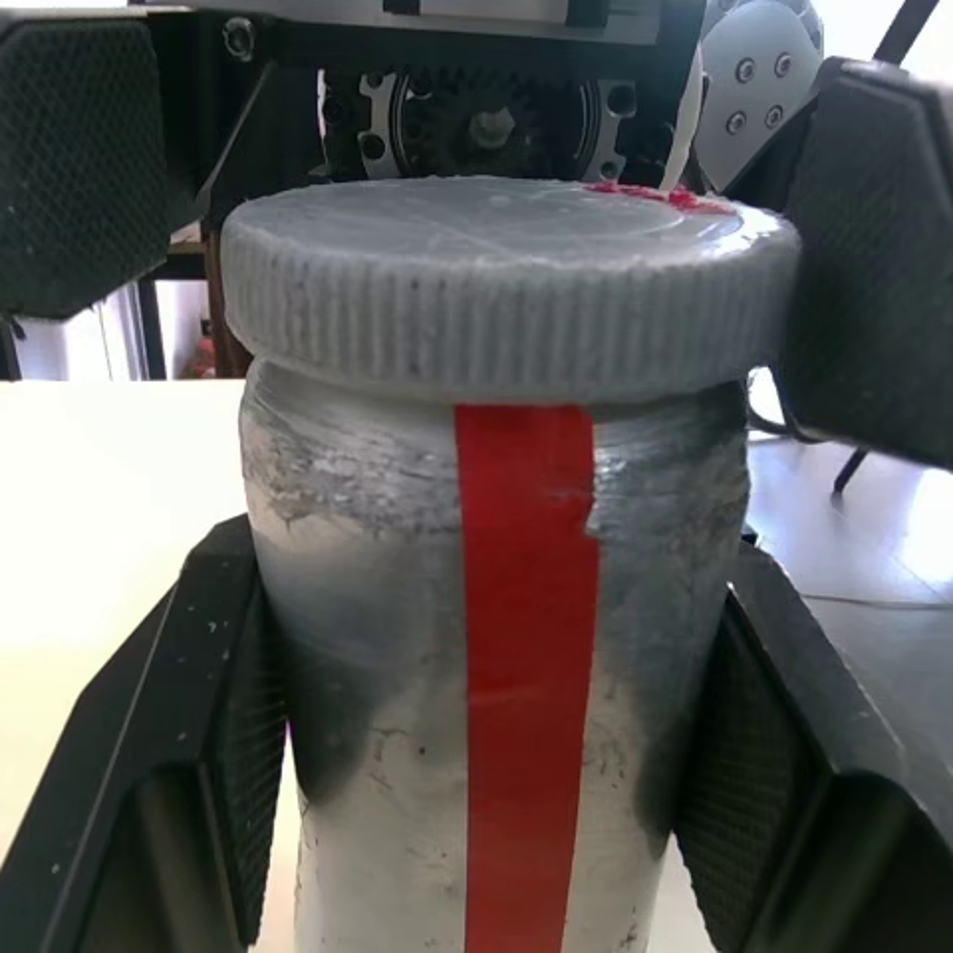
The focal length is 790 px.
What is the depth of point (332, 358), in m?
0.058
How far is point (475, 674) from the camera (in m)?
0.063
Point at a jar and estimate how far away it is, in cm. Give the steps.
Pixel: (425, 795)
Edges: (259, 564), (733, 564)
Size in the image = 733 − 259 = 474 px
Real size ≈ 4.2 cm
Depth = focal length × real size / size in the image = 790 × 4.2 / 474 = 7.0 cm
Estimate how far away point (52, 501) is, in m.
0.403
